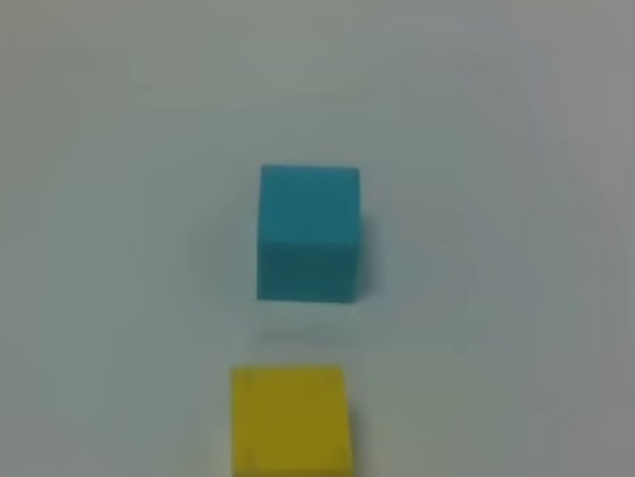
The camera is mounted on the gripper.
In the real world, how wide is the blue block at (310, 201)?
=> Approximately 3.9 centimetres.
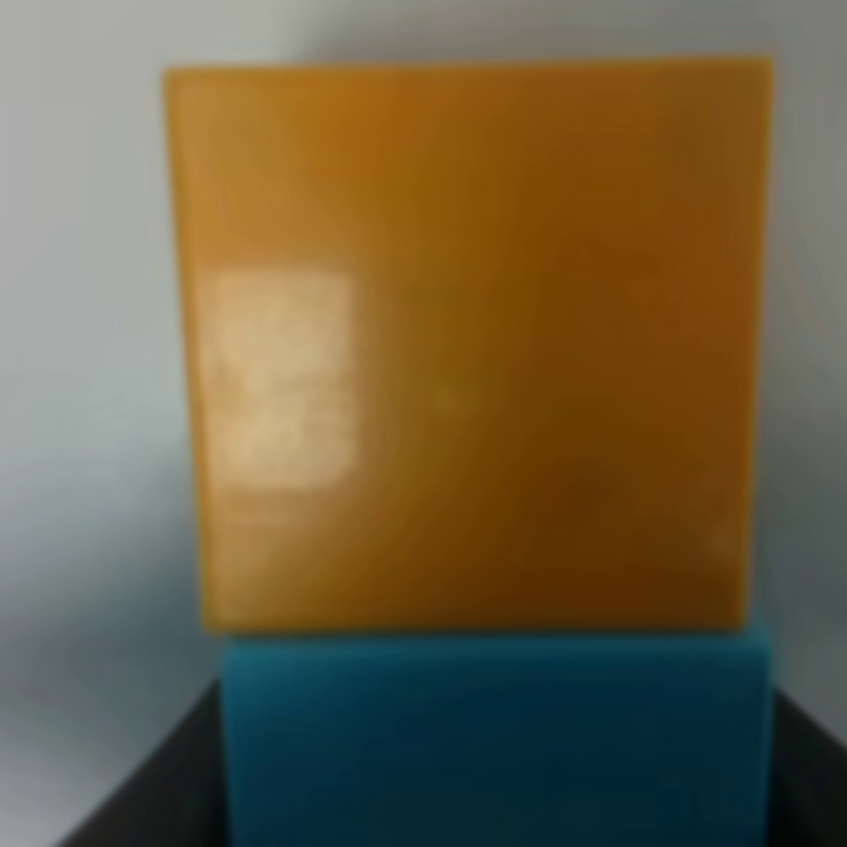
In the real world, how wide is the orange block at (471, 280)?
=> Approximately 4.5 centimetres.
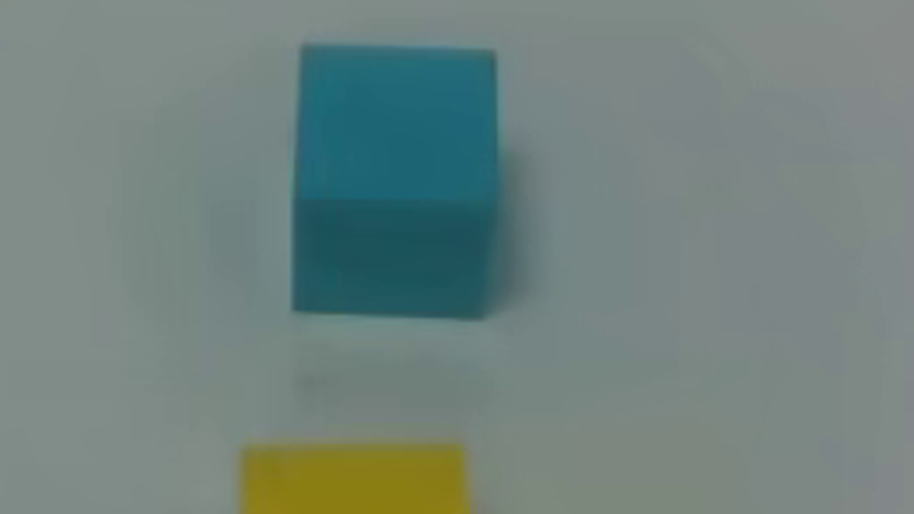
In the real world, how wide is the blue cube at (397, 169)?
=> Approximately 3.9 centimetres.
